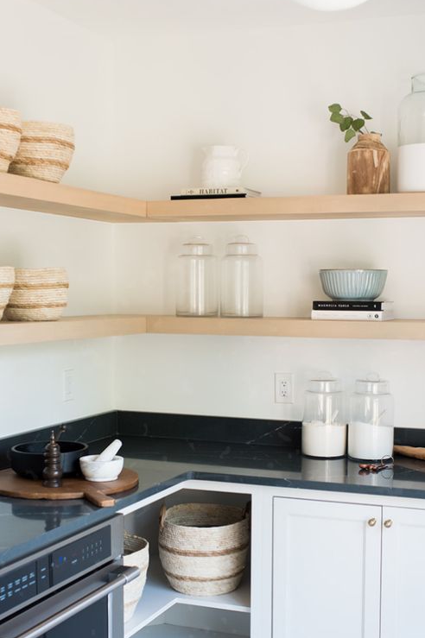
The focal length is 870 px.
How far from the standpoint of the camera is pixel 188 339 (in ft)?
11.3

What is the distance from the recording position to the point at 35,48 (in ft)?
10.0

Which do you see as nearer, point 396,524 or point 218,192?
point 396,524

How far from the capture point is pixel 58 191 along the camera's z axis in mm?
2640

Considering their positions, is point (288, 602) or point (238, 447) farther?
point (238, 447)

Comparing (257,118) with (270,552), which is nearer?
(270,552)

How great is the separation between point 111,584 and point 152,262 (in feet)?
4.94

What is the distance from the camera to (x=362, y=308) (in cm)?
291

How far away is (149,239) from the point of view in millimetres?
3483

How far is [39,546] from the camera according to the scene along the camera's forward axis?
2.09 m

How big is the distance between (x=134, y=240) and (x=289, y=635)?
1637 mm

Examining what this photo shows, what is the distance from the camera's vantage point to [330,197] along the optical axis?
2.90 meters

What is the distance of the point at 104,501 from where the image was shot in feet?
7.71

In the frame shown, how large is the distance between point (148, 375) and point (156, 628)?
994mm

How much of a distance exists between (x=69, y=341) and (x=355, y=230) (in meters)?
1.14

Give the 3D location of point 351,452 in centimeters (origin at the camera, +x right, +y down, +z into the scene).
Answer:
(48, 47, 299)

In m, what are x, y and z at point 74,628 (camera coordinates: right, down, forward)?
(-0.35, 0.80, 2.22)

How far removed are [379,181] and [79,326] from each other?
112cm

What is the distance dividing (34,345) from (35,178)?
26.7 inches

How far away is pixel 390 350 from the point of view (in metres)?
3.11

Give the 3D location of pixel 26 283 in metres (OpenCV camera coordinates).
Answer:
(-0.55, -0.10, 2.58)
